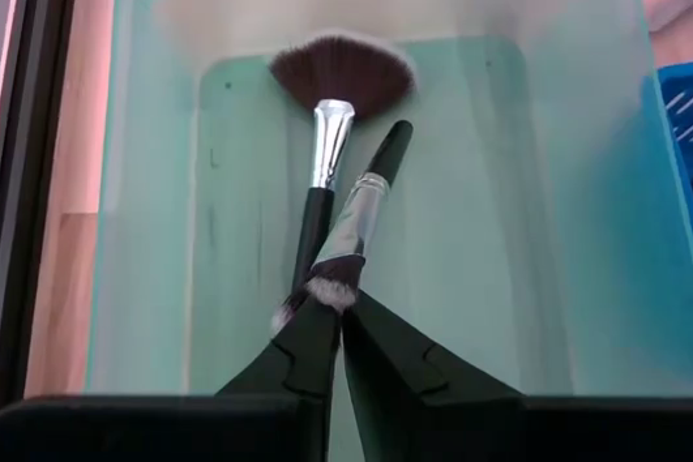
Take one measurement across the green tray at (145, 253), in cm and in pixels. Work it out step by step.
Physical span ≈ 24.0 cm
Edges: (101, 193), (680, 193)
Span in pixels = 680 - 101 = 579 px
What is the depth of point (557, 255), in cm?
18.7
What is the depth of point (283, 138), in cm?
21.5
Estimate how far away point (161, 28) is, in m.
0.237
